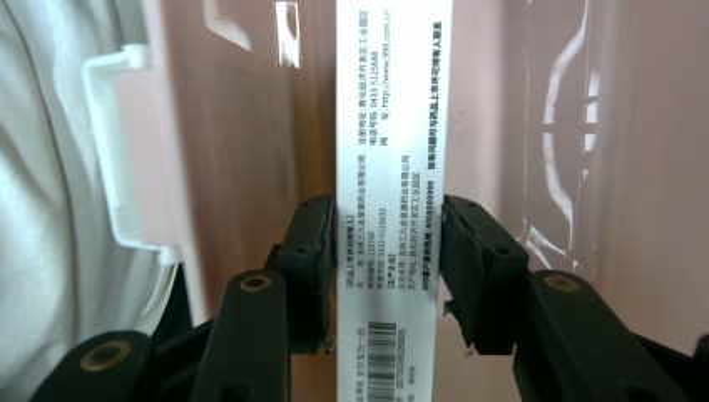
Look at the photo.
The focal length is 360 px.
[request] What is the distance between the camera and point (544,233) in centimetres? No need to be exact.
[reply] 19
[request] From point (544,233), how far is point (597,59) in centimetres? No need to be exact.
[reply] 9
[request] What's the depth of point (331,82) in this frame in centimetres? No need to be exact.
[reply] 18
